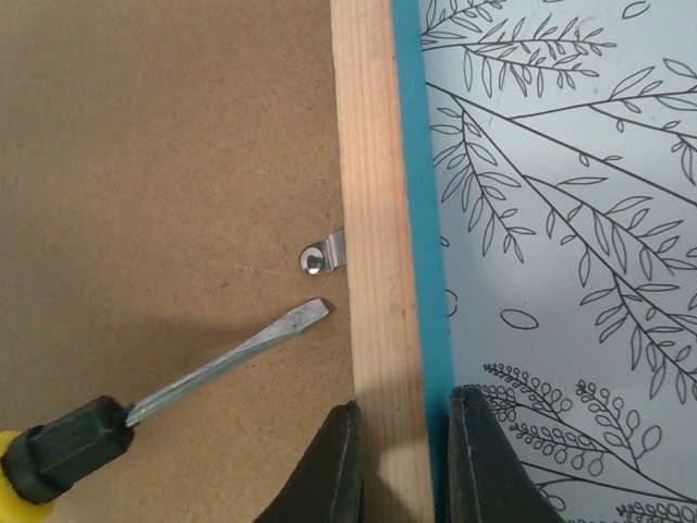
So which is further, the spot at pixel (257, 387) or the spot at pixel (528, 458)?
The spot at pixel (257, 387) is farther.
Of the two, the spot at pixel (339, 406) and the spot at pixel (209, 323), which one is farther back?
My answer is the spot at pixel (209, 323).
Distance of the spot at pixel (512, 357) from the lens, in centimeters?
That's 9.6 centimetres.
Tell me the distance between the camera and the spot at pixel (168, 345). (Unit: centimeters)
It's roughly 13.0 centimetres from the lens.
